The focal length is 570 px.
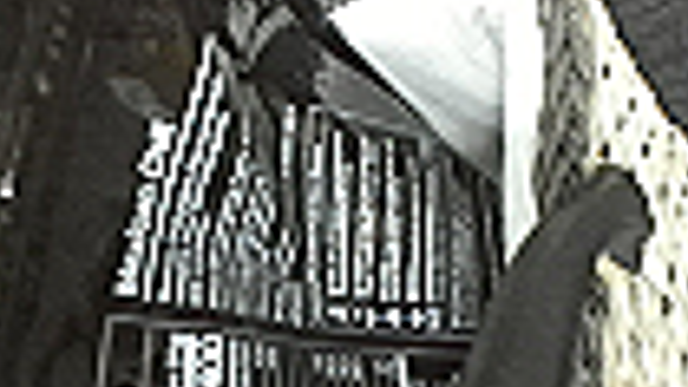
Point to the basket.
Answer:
(651, 318)

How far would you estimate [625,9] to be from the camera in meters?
0.41

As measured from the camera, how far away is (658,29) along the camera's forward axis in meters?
0.40

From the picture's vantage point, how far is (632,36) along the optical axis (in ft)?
1.33

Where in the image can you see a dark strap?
[534,337]

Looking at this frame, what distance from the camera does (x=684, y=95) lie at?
15.21 inches

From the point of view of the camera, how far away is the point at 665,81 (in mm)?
394
